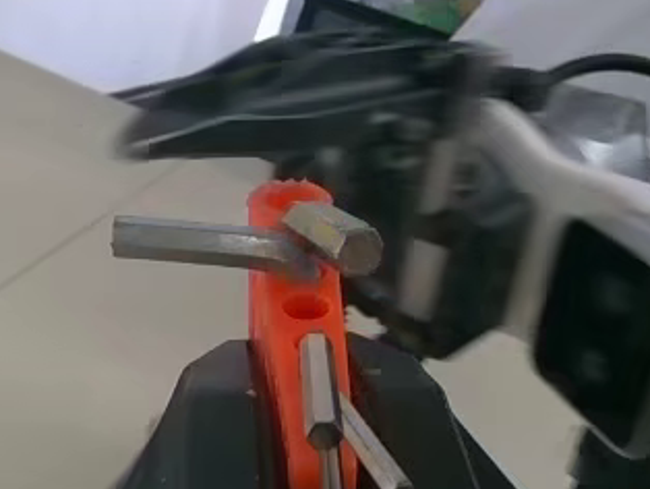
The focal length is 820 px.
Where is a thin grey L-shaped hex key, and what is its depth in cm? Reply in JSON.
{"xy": [193, 237], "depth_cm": 9.2}
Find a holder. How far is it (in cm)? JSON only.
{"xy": [294, 376], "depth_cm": 7.8}
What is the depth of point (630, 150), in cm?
22.7
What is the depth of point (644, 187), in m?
0.170
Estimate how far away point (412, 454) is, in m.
0.070
